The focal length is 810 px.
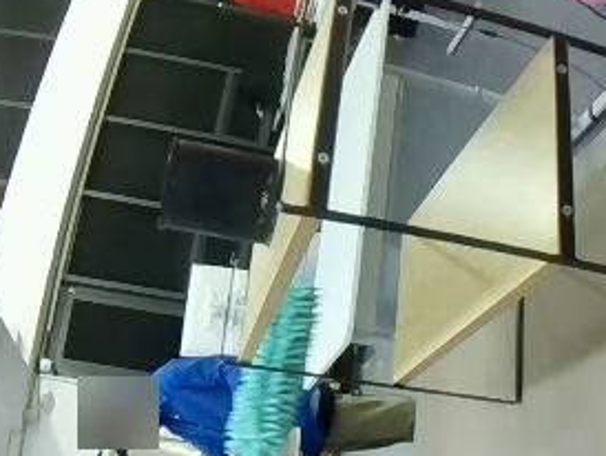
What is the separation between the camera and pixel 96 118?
17.973ft

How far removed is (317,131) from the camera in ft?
1.71

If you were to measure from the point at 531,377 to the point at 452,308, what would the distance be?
0.25m

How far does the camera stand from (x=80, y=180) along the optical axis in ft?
17.68

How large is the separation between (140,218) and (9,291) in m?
1.00

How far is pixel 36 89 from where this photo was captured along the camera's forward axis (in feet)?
17.77

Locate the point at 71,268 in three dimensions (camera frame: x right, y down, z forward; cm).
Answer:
(-157.1, 24.2, 533.7)

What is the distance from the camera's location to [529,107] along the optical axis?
614 millimetres

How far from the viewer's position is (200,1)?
18.959 feet

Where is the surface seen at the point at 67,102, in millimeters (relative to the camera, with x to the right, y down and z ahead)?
(-1632, -884, 5411)

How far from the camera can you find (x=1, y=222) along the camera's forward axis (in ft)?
17.02

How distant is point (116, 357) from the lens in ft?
17.20

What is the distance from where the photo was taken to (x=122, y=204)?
544.2 centimetres

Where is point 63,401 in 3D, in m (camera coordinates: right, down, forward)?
(-1.611, 1.094, 5.111)

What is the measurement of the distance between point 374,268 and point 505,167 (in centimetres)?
147.8

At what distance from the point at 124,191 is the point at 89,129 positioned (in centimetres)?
49.7
